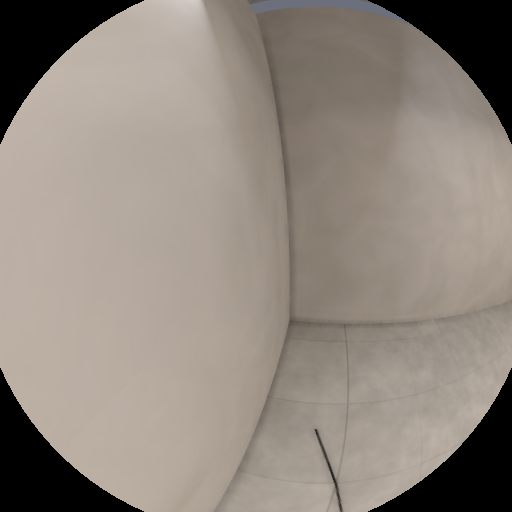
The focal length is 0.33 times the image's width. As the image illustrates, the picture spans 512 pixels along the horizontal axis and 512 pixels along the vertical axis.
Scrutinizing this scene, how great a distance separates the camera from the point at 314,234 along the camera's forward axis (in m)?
0.914

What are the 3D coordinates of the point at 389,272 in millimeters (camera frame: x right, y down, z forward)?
(846, 105, 828)

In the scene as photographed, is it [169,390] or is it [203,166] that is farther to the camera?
[203,166]

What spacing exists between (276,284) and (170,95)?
67.4cm

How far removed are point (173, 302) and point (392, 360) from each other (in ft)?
4.033

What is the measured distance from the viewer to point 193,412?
0.170m

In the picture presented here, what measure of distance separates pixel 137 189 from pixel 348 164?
0.931 metres

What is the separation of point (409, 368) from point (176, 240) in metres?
1.308

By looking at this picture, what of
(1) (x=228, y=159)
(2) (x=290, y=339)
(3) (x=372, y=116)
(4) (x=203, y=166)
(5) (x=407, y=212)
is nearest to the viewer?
(4) (x=203, y=166)

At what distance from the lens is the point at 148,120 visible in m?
0.106

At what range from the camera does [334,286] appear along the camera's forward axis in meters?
0.992

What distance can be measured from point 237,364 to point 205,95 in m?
0.534

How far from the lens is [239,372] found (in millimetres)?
341

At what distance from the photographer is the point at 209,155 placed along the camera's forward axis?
216 mm

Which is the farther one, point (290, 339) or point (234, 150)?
point (290, 339)

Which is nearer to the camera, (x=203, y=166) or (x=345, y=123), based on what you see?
(x=203, y=166)

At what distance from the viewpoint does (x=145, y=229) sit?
5.21 inches

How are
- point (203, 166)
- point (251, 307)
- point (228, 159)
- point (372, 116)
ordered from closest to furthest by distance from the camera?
point (203, 166) → point (228, 159) → point (251, 307) → point (372, 116)

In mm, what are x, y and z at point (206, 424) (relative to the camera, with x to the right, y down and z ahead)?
(-93, 317, 192)

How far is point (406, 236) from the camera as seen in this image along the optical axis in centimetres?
71.3

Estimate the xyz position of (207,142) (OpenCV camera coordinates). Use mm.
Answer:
(-73, -171, 206)

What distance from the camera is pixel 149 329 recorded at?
13.3cm

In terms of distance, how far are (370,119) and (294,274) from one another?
41.85 inches
